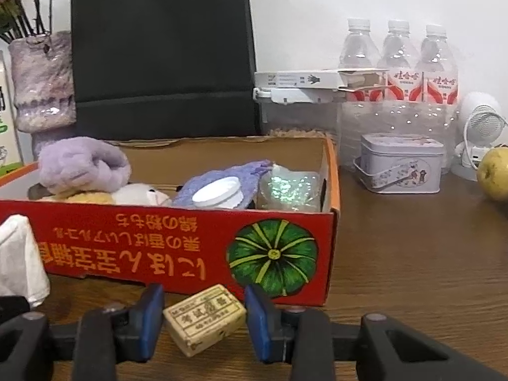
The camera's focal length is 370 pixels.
Q1. If a lamp at the camera lit two equally pale objects, which would get more light, the small tan block at [210, 314] or the purple plush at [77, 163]?
A1. the small tan block

Q2. Would a positive result for the width of the black paper bag at [163, 32] minus the width of the small tan block at [210, 314] indicate a calculation mistake?
A2. no

Q3. Photographed from the same distance, which would take up more pixels in the image, the purple plush or the small tan block at [210, 314]?
A3. the purple plush

Q4. Which of the purple plush or the black paper bag at [163, 32] could be photographed in full against the smaller backdrop?
A4. the purple plush

Q5. Suppose the small tan block at [210, 314] is pushed on its right side, camera view. Does it slide toward the purple plush?
A5. yes

Q6. A person stands opposite the camera, facing it. Is 'reach left from the small tan block at [210, 314]' the right advice for getting the purple plush?
A6. no

